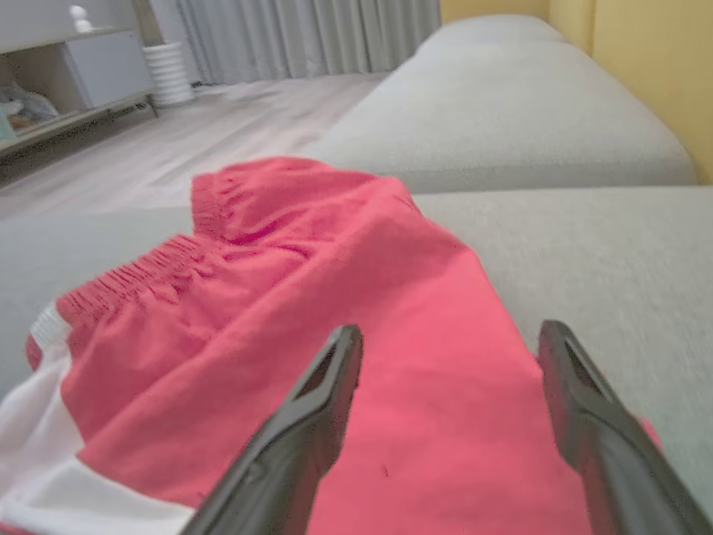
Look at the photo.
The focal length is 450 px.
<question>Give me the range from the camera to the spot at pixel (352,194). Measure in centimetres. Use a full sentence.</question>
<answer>The spot at pixel (352,194) is at a depth of 30.0 centimetres.</answer>
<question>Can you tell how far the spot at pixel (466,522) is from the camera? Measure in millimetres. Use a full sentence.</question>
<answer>The distance between the lens and the spot at pixel (466,522) is 137 millimetres.</answer>
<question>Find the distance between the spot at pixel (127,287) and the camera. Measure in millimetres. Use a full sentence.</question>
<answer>In camera coordinates, the spot at pixel (127,287) has a depth of 244 millimetres.</answer>
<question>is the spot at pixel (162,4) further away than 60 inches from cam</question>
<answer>yes</answer>
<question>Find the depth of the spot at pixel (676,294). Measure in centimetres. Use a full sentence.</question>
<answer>In this image, the depth of the spot at pixel (676,294) is roughly 21.5 centimetres.</answer>
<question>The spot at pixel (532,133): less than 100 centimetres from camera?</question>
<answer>yes</answer>
